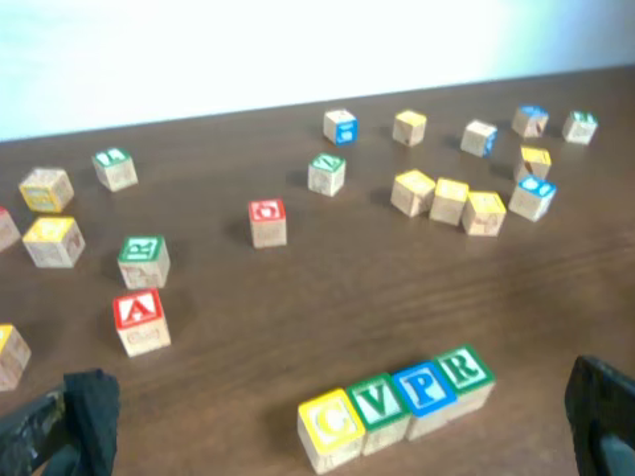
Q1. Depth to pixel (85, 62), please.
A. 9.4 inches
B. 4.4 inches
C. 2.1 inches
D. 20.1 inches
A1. D.

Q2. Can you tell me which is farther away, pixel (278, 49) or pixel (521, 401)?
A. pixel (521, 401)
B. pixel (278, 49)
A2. B.

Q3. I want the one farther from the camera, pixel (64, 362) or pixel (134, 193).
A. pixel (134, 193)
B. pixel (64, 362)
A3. A.

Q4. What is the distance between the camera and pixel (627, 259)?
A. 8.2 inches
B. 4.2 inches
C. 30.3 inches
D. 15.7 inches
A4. D.

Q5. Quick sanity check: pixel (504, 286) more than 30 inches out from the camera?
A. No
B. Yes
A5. A.

